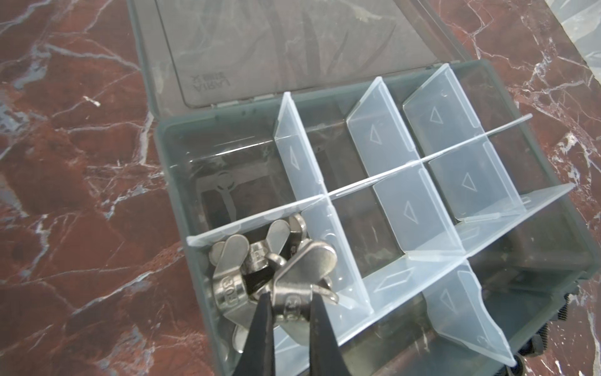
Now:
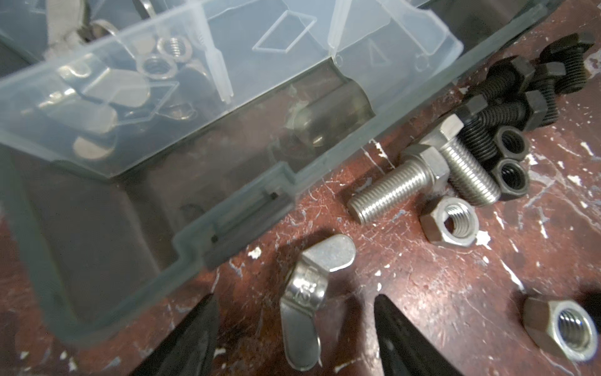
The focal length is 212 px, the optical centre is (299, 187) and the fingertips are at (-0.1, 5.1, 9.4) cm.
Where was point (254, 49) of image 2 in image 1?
[379, 292]
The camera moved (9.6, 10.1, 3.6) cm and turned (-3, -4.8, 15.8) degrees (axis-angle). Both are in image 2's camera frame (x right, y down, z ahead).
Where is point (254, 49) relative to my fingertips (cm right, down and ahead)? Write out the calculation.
Match in image 1: (379, 292)
Lens distortion: small, but non-square pixels can throw off triangulation
Depth ≈ 9.8 cm
Right of the camera ≈ -2.1 cm
Down from the camera ≈ -5.9 cm
From the fingertips = (right, down, depth) − fingertips = (-2.1, -5.9, 9.8) − (-0.1, 5.1, 9.4) = (-2.0, -11.0, 0.4) cm
If I closed now, would that point be between the fingertips? no
